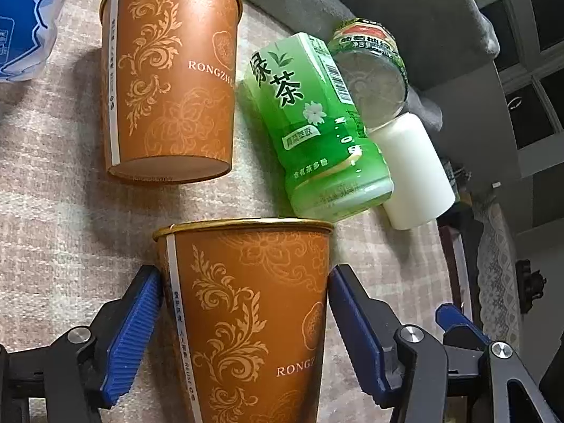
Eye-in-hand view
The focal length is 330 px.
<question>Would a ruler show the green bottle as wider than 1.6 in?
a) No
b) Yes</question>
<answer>b) Yes</answer>
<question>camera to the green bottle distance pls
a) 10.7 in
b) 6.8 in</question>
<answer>b) 6.8 in</answer>
